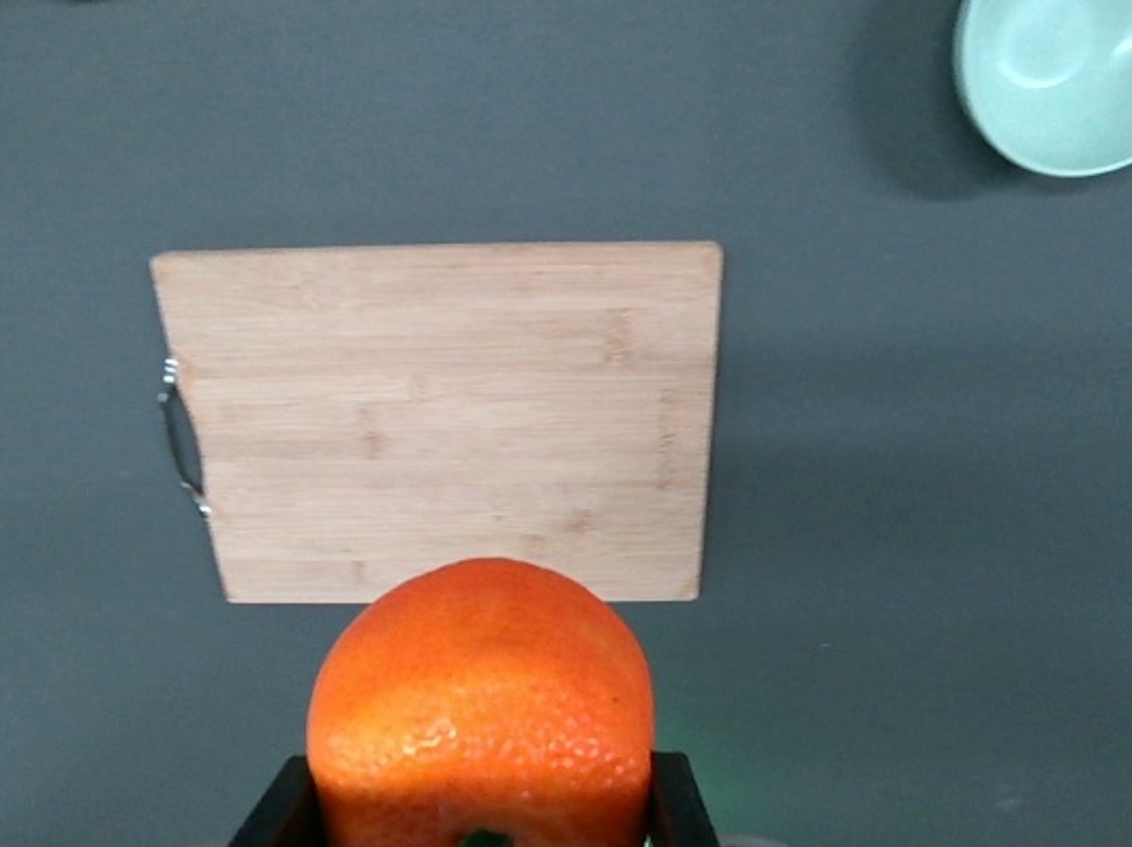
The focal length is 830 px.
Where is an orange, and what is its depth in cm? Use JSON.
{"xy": [480, 717], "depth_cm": 13.3}
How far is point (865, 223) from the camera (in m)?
0.473
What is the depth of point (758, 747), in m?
0.642
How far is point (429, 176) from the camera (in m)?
0.466
